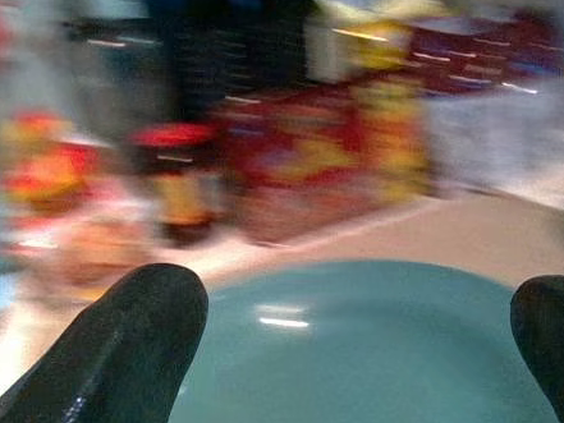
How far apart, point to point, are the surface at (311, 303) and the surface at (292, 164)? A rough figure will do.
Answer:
17 cm
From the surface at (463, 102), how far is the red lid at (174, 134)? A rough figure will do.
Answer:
25 cm
